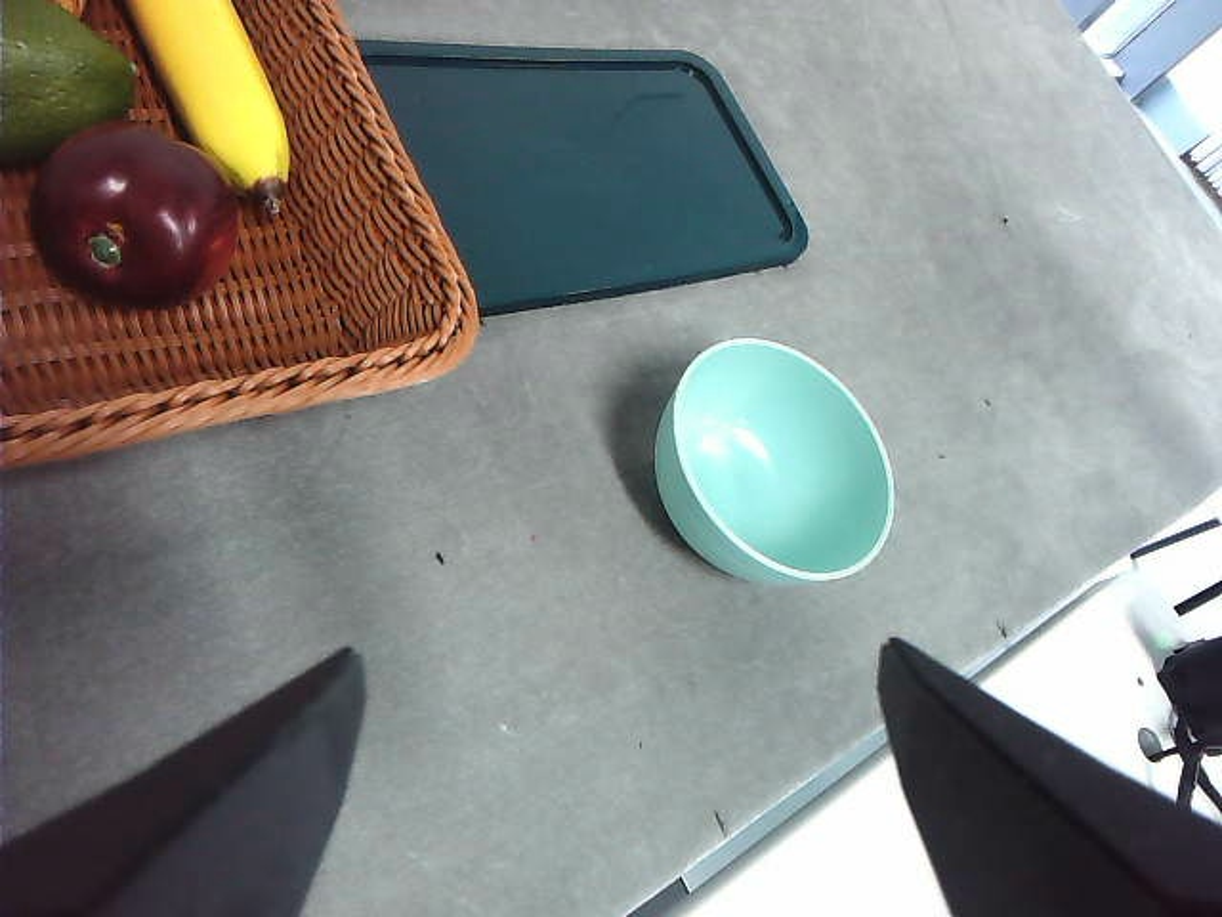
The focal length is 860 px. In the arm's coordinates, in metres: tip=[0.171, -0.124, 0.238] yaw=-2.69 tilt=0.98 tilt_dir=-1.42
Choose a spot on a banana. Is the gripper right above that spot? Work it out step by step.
Banana: at (216, 86)
Where the gripper would land: (363, 867)
Gap right in the picture: about -0.109 m
Gap up in the picture: about 0.265 m
Picture right, in the arm's axes = (cos(yaw), sin(yaw)) = (cos(-2.69), sin(-2.69)) = (-0.900, -0.436)
Picture up, in the arm's axes = (-sin(yaw), cos(yaw)) = (0.436, -0.900)
Move = gap right * picture right + gap up * picture up = -0.109 * (-0.900, -0.436) + 0.265 * (0.436, -0.900) = (0.214, -0.191) m
Target = tip + move = (0.171, -0.124) + (0.214, -0.191) = (0.385, -0.315) m
Distance to move = sqrt(0.214^2 + (-0.191)^2) = 0.287 m
Lined up (within 0.02 m)? 0.287 >= 0.02, so no
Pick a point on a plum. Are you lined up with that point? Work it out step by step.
Plum: at (134, 213)
Where the gripper would land: (363, 867)
Gap right in the picture: about -0.116 m
Gap up in the picture: about 0.183 m
Picture right, in the arm's axes = (cos(yaw), sin(yaw)) = (cos(-2.69), sin(-2.69)) = (-0.900, -0.436)
Picture up, in the arm's axes = (-sin(yaw), cos(yaw)) = (0.436, -0.900)
Move = gap right * picture right + gap up * picture up = -0.116 * (-0.900, -0.436) + 0.183 * (0.436, -0.900) = (0.184, -0.114) m
Target = tip + move = (0.171, -0.124) + (0.184, -0.114) = (0.355, -0.238) m
Distance to move = sqrt(0.184^2 + (-0.114)^2) = 0.216 m
Lined up (within 0.02 m)? 0.216 >= 0.02, so no
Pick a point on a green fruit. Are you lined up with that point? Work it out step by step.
Green fruit: at (58, 73)
Where the gripper would land: (363, 867)
Gap right in the picture: about -0.156 m
Gap up in the picture: about 0.238 m
Picture right, in the arm's axes = (cos(yaw), sin(yaw)) = (cos(-2.69), sin(-2.69)) = (-0.900, -0.436)
Picture up, in the arm's axes = (-sin(yaw), cos(yaw)) = (0.436, -0.900)
Move = gap right * picture right + gap up * picture up = -0.156 * (-0.900, -0.436) + 0.238 * (0.436, -0.900) = (0.244, -0.146) m
Target = tip + move = (0.171, -0.124) + (0.244, -0.146) = (0.415, -0.270) m
Distance to move = sqrt(0.244^2 + (-0.146)^2) = 0.284 m
Lined up (within 0.02 m)? 0.284 >= 0.02, so no
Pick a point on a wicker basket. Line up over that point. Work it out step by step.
Wicker basket: at (365, 287)
Where the gripper would land: (363, 867)
Gap right in the picture: about -0.039 m
Gap up in the picture: about 0.212 m
Picture right, in the arm's axes = (cos(yaw), sin(yaw)) = (cos(-2.69), sin(-2.69)) = (-0.900, -0.436)
Picture up, in the arm's axes = (-sin(yaw), cos(yaw)) = (0.436, -0.900)
Move = gap right * picture right + gap up * picture up = -0.039 * (-0.900, -0.436) + 0.212 * (0.436, -0.900) = (0.128, -0.174) m
Target = tip + move = (0.171, -0.124) + (0.128, -0.174) = (0.299, -0.298) m
Distance to move = sqrt(0.128^2 + (-0.174)^2) = 0.216 m
Lined up to begin with (within 0.02 m)? 0.216 >= 0.02, so no
